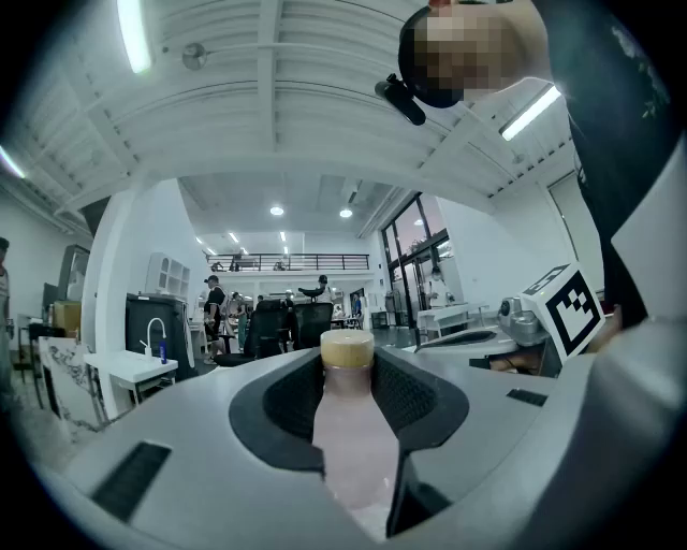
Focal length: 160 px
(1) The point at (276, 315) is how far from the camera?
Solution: 6.1 ft
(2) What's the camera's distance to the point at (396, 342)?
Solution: 12.3 ft
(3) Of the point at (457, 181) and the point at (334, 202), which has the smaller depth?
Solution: the point at (457, 181)
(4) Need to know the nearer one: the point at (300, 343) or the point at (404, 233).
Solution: the point at (300, 343)
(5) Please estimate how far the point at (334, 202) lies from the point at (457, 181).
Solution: 16.7 ft
